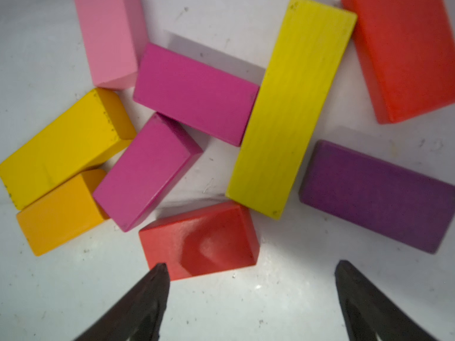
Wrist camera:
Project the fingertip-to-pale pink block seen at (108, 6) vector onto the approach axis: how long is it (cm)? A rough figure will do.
6
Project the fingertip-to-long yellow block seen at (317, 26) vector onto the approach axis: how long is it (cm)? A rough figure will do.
4
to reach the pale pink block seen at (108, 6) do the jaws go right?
No.
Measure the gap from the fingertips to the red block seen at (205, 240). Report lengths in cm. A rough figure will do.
3
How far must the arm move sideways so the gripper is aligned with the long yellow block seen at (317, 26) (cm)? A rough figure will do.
3 right
